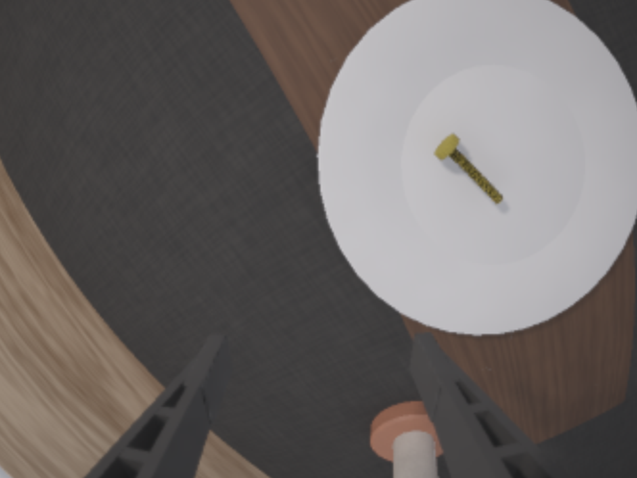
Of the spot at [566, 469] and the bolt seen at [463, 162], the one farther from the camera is the spot at [566, 469].
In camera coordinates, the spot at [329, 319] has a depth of 27.2 cm.
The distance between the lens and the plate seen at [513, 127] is 19.3 cm.
